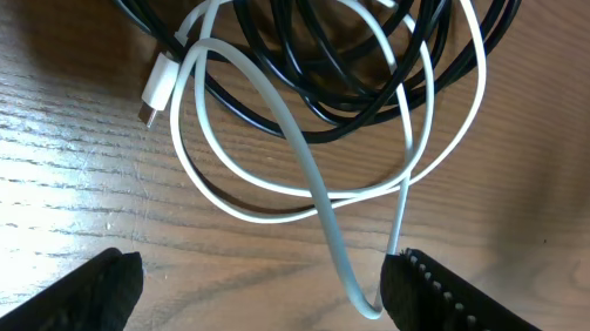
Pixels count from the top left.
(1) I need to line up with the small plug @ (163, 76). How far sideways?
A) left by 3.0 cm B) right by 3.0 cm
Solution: A
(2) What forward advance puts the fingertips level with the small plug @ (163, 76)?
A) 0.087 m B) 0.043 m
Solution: B
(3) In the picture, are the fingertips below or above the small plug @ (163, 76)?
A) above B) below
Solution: B
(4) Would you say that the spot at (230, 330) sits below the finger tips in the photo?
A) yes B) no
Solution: A
